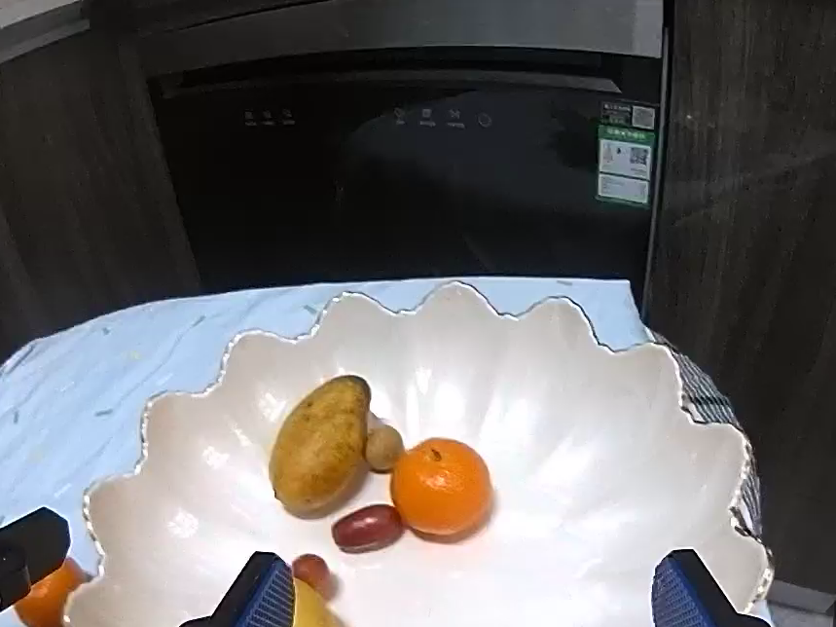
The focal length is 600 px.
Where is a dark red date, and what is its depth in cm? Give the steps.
Pixel: (368, 529)
Edges: (335, 540), (400, 518)
Size in pixels = √((400 − 335)² + (540 − 518)²) = 69 px
Physical size ≈ 3.3 cm
Depth = focal length × physical size ÷ size in pixels = 600 × 3.3 ÷ 69 = 28.7 cm
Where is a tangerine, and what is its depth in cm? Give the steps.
Pixel: (439, 485)
Edges: (390, 487), (491, 487)
Size in pixels = 491 − 390 = 101 px
Physical size ≈ 4.6 cm
Depth = focal length × physical size ÷ size in pixels = 600 × 4.6 ÷ 101 = 27.3 cm
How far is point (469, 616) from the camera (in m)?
0.249
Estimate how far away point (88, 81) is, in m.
0.534
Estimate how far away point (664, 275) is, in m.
0.484
